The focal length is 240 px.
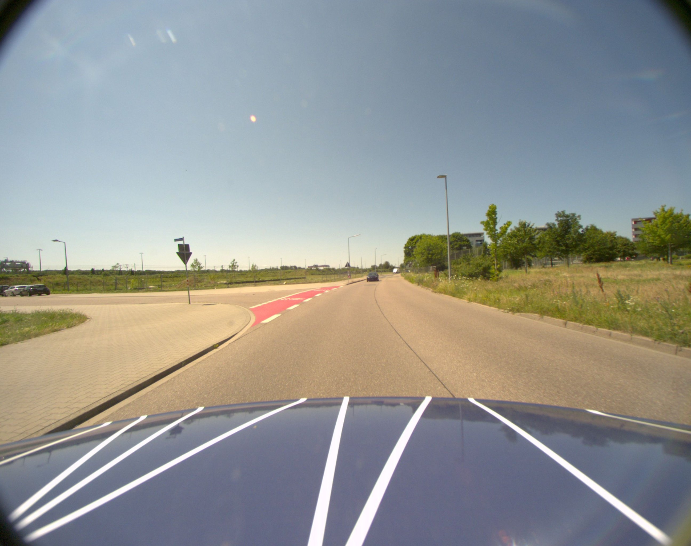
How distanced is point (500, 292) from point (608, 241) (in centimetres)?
6184

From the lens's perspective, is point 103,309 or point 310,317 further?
point 103,309

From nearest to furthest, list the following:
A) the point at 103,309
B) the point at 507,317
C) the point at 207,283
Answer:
the point at 507,317, the point at 103,309, the point at 207,283

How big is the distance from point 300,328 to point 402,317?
12.0 feet

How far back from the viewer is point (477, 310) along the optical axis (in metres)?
9.73

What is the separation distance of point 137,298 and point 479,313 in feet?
91.6

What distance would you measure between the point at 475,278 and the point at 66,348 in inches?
804

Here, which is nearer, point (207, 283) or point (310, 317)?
point (310, 317)

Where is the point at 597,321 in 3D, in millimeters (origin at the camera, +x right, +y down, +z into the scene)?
(5979, 1080, 5793)

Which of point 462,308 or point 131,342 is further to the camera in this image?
point 462,308

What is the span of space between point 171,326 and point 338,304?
23.5ft

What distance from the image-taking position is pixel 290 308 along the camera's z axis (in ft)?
38.0

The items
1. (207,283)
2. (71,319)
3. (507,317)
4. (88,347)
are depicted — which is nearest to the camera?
(88,347)

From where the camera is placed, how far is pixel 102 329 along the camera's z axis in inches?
303

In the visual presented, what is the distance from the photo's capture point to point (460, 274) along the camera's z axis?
19.8 m

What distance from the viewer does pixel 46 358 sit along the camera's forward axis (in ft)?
16.3

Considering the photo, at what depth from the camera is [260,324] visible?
8.41 meters

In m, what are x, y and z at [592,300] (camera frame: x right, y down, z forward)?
(7.63, 0.76, 7.54)

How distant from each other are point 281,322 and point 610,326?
28.2 ft

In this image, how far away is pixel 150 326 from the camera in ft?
26.8

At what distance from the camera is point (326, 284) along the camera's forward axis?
3138 cm

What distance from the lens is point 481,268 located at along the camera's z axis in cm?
1845

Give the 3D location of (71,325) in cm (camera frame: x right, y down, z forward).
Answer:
(-928, 168, 817)
